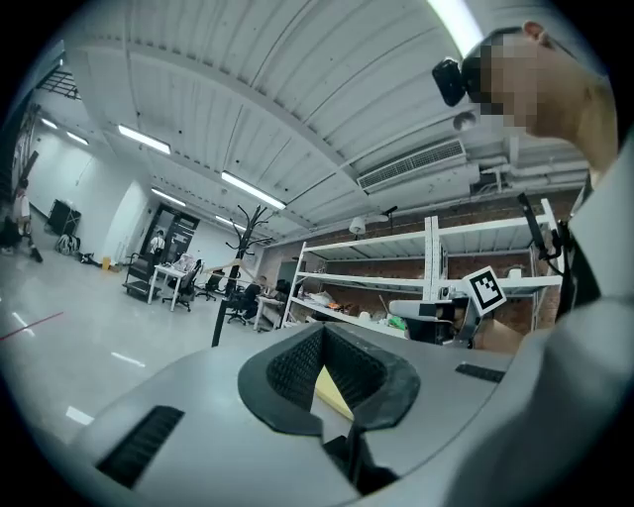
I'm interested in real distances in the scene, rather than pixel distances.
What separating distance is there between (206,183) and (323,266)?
3.474m

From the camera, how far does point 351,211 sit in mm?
2908

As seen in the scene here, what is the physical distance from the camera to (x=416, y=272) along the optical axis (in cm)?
163.3

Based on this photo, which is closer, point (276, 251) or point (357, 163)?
point (357, 163)

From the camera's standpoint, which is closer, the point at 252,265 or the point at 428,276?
the point at 428,276

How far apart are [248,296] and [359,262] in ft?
8.772

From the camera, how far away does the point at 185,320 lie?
2.109m

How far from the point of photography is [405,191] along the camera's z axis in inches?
63.77

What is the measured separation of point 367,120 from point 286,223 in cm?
345.4

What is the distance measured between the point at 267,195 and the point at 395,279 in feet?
7.394

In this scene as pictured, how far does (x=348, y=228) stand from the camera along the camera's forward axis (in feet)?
9.719

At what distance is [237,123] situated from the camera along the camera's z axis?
1430 millimetres

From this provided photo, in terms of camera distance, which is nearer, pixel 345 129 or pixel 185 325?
pixel 345 129

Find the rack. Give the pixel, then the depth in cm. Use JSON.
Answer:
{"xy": [220, 320], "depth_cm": 89.6}

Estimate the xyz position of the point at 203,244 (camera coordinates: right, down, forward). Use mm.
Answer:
(-4474, -312, 5010)

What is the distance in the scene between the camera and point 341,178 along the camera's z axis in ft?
7.025

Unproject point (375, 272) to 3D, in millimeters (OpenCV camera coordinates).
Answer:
(839, 302, 2084)

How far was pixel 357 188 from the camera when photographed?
6.513 ft
